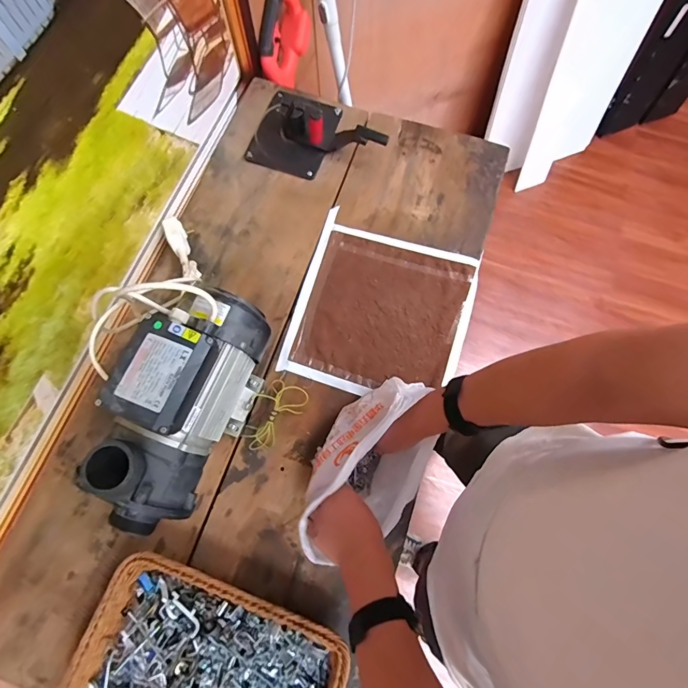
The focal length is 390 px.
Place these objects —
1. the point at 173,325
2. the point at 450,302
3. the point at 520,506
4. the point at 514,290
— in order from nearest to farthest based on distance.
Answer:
1. the point at 520,506
2. the point at 173,325
3. the point at 450,302
4. the point at 514,290

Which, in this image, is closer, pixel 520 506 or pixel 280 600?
pixel 520 506

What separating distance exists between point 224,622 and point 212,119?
0.888 metres

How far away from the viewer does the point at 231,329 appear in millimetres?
525

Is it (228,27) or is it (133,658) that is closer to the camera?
(133,658)

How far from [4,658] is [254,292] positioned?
67.7cm

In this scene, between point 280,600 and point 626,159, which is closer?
point 280,600

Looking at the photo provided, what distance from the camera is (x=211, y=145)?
0.808m

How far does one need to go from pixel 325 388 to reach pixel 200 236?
1.283 ft

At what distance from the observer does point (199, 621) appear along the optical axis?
53.8 cm

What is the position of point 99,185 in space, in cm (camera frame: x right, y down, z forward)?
(-36.6, -23.7, 58.3)

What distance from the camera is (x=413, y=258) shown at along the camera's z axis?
29.73 inches

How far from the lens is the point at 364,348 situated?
0.705 m

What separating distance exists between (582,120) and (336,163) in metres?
1.583

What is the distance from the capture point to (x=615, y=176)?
166.8cm

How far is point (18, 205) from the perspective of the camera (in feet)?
1.567

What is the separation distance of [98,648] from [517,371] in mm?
664

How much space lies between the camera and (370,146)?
2.713ft

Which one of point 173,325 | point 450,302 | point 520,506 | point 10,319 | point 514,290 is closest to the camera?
point 520,506

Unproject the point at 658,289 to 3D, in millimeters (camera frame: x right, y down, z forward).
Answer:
(1248, -217, 1546)

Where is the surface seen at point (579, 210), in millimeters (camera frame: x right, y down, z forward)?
(1000, -569, 1653)

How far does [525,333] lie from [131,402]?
145.2cm

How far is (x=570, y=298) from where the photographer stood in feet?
5.119
